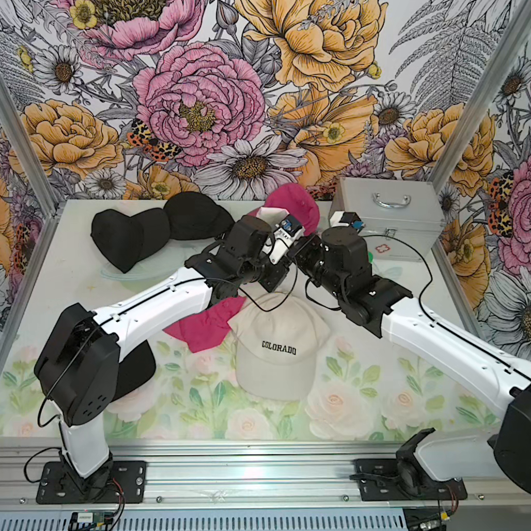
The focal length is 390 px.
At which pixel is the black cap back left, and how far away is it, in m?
(105, 227), 1.123 m
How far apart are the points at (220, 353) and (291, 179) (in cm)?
58.2
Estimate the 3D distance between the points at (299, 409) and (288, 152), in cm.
67.9
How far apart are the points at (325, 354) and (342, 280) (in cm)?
37.4
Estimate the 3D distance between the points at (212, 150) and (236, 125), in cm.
10.6
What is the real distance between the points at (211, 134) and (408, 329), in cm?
74.0
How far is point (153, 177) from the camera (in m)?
1.203
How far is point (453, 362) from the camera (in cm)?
49.4
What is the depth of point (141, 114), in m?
1.035
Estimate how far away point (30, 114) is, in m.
1.035
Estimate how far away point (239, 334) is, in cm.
93.1
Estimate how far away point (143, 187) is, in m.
1.241
